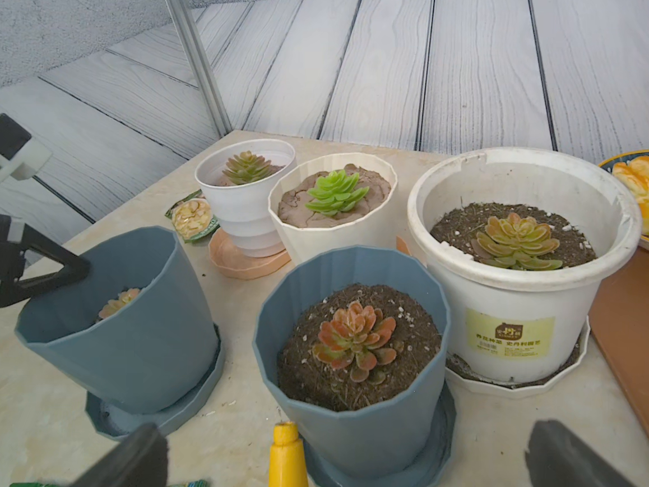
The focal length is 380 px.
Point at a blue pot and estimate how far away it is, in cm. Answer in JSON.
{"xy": [140, 357], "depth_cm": 30.7}
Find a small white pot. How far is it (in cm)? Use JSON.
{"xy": [517, 311], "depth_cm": 26.6}
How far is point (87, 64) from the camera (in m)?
0.697
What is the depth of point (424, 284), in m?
0.286
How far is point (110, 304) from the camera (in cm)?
36.8
